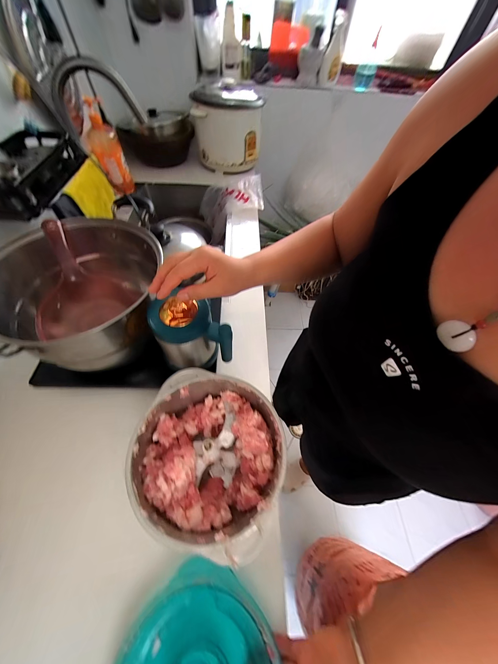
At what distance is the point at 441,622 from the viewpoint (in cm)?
24.6

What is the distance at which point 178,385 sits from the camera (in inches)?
14.27

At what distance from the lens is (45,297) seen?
424mm

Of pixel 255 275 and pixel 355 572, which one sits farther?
pixel 355 572

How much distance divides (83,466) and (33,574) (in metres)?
0.156

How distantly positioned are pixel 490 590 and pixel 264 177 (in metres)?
1.146

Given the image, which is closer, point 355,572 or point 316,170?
point 355,572

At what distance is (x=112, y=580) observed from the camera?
0.428 m

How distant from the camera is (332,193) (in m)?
1.318

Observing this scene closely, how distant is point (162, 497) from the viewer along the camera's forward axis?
0.307 meters

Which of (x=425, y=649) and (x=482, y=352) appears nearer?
(x=482, y=352)

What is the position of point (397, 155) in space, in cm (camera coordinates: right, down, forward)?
(14.8, -17.6, 22.8)

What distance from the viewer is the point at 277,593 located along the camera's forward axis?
0.341 meters

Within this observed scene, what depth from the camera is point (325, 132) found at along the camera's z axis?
1138 millimetres

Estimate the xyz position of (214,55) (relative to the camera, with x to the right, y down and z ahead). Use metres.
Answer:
(-0.177, -1.435, 1.186)

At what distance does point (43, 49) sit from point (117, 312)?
26.64 inches

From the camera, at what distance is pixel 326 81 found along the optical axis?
3.949ft

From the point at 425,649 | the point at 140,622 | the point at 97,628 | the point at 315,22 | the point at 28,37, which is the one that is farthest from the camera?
the point at 315,22

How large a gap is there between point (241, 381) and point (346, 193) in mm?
1444

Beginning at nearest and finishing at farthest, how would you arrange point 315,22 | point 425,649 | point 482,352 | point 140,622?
point 482,352, point 425,649, point 140,622, point 315,22

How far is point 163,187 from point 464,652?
1371 mm

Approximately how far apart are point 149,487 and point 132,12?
48.24 inches

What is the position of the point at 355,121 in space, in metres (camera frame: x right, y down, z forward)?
(0.548, -1.078, 1.173)
